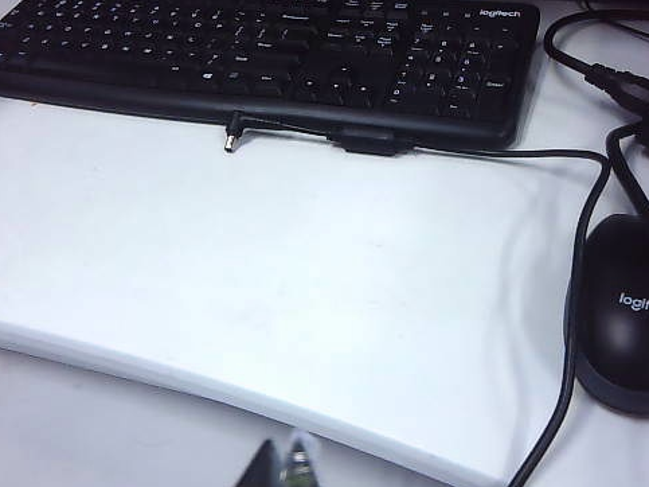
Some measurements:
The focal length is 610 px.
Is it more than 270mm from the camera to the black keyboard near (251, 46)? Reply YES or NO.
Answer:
YES
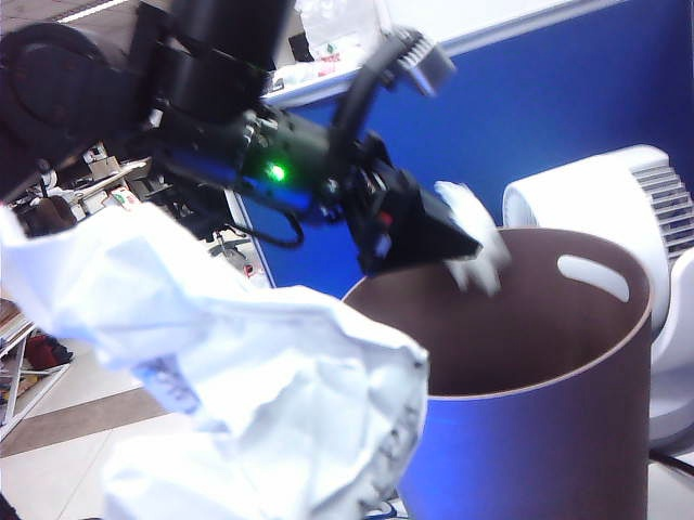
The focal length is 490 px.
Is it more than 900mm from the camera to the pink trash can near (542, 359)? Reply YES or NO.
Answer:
NO
